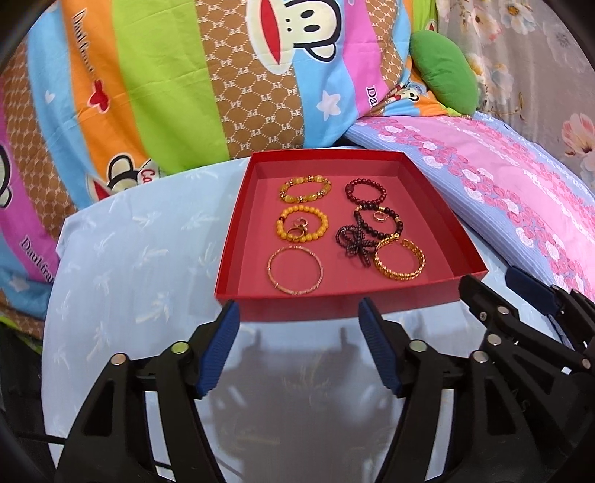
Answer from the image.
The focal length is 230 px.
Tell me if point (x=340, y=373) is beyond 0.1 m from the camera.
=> yes
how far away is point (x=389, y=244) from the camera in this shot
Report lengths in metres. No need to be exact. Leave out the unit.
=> 0.25
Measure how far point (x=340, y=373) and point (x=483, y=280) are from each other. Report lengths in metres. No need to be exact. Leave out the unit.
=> 0.20
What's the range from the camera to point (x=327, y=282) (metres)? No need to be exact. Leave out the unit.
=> 0.22
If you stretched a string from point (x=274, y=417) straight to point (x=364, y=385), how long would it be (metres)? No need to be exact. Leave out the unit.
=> 0.08
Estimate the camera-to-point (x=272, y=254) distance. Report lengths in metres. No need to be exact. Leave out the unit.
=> 0.25
